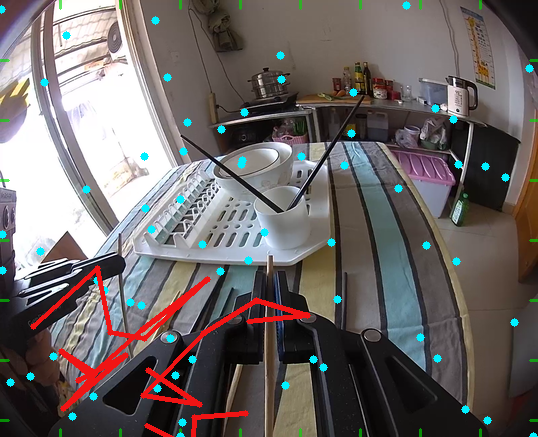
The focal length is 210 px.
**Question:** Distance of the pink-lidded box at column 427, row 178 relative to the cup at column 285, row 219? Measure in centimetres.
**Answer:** about 117.9 cm

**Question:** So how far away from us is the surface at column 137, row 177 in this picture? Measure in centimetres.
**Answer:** about 305.6 cm

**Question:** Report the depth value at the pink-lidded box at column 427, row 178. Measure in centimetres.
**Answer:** about 92.8 cm

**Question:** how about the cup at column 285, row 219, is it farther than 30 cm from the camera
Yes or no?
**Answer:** no

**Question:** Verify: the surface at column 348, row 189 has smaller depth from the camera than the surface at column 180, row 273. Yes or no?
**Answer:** no

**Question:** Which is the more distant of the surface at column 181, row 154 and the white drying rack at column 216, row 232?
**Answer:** the surface at column 181, row 154

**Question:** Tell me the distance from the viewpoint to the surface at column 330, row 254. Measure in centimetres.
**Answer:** about 26.8 cm

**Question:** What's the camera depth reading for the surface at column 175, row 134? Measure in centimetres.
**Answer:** about 114.2 cm

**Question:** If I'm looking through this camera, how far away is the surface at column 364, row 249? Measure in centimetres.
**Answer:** about 25.9 cm

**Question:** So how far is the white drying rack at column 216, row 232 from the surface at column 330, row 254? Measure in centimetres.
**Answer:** about 19.1 cm

